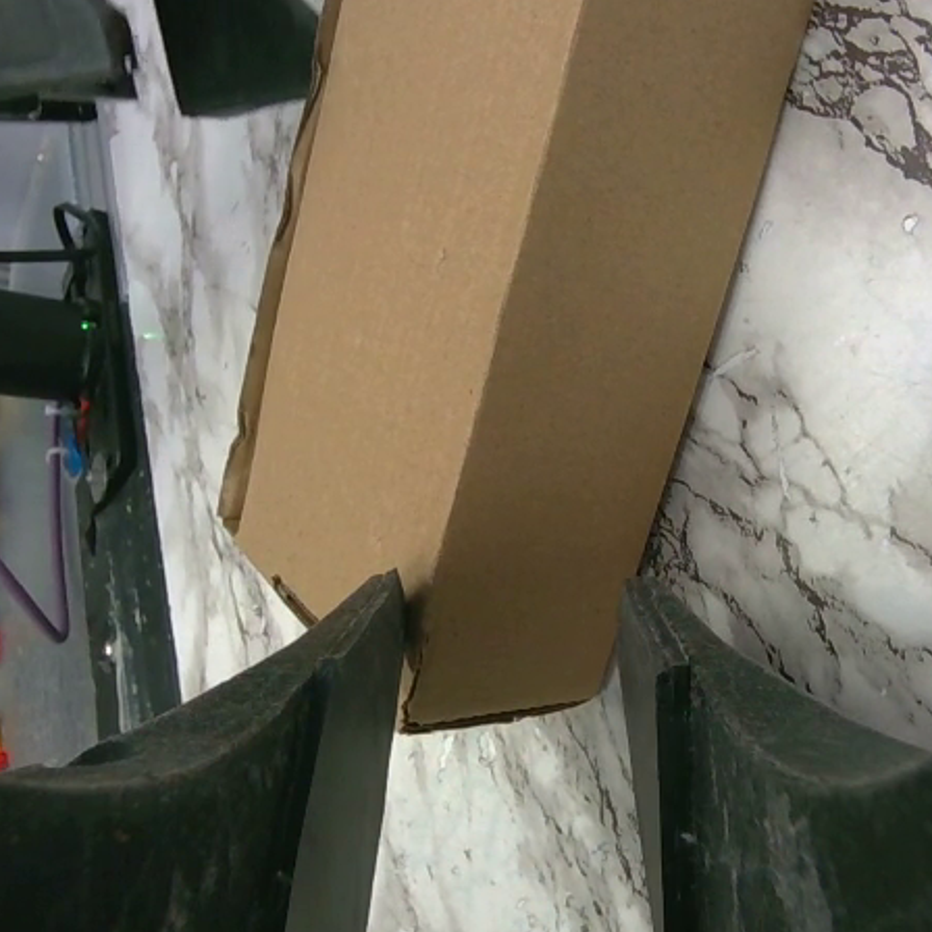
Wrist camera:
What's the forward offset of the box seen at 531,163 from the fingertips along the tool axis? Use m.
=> 0.042
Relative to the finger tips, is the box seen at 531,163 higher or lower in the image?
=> higher
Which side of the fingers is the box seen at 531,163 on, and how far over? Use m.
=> right 0.004
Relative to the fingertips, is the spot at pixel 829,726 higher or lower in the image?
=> lower
